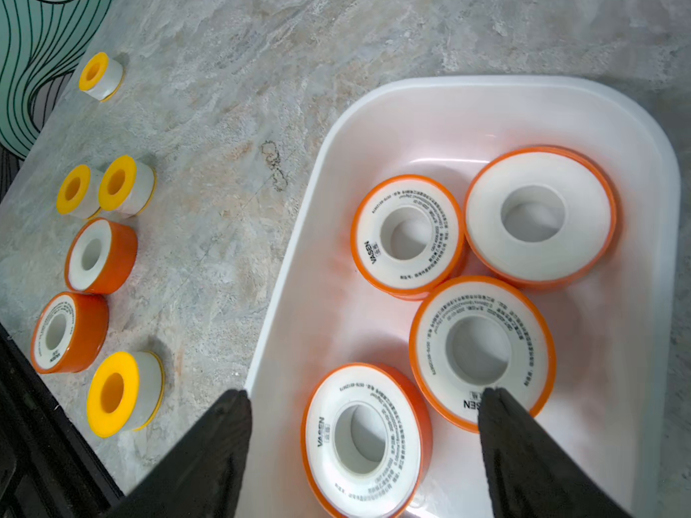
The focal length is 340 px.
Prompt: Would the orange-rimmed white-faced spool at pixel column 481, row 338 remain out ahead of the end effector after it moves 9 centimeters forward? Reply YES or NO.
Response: NO

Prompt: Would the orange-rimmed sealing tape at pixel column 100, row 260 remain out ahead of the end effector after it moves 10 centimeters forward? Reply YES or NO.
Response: YES

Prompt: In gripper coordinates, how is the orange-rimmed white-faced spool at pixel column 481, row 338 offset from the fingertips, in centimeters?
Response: 6.5 right, then 4.7 down, then 7.1 forward

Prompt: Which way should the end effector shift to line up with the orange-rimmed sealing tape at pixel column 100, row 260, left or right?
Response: left

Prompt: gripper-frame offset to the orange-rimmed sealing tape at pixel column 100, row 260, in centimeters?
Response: 25.7 left, then 9.6 down, then 21.3 forward

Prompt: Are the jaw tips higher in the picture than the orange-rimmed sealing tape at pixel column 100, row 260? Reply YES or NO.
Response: NO

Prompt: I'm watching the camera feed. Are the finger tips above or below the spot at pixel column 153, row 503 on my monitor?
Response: above

